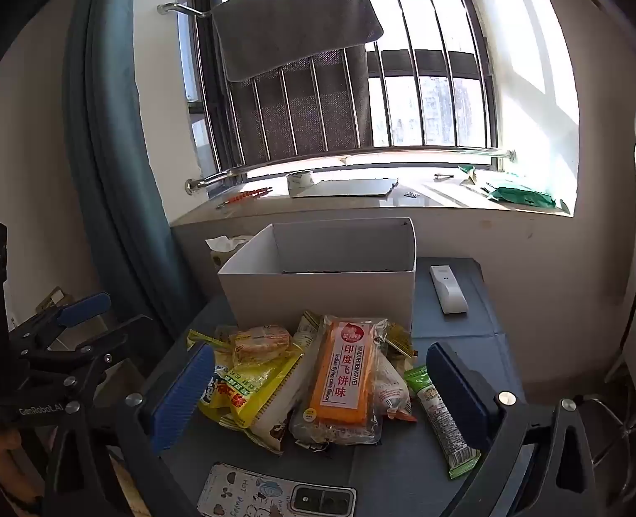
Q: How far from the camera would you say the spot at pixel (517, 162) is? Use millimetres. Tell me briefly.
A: Approximately 680 mm.
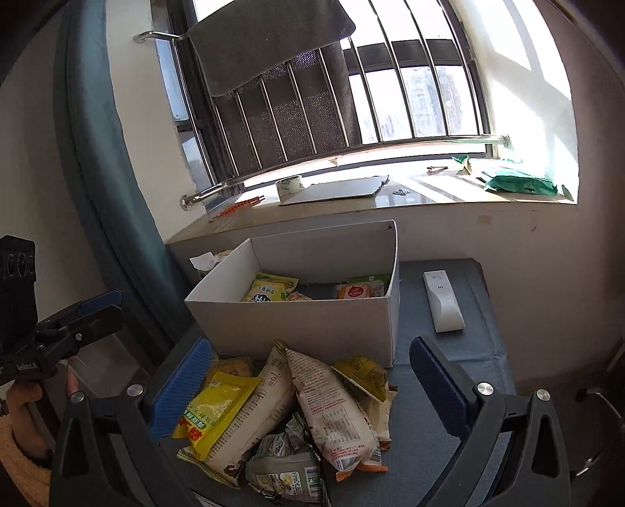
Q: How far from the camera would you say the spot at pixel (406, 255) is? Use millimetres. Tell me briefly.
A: Approximately 476 mm.
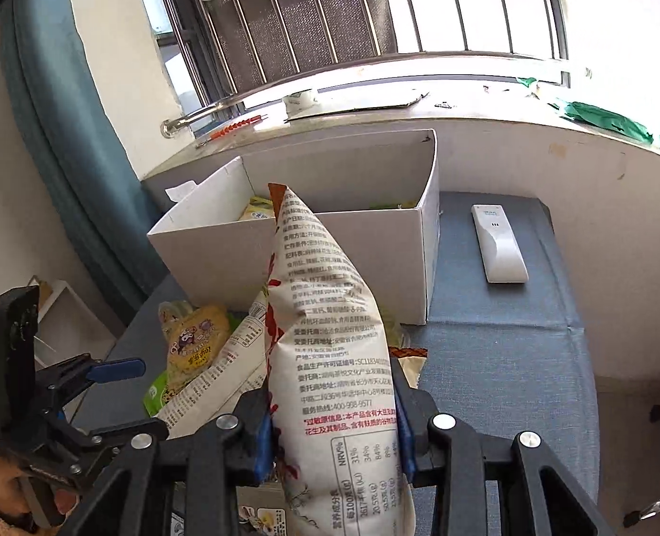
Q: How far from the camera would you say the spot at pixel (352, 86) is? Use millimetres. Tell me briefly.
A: Approximately 836 mm.
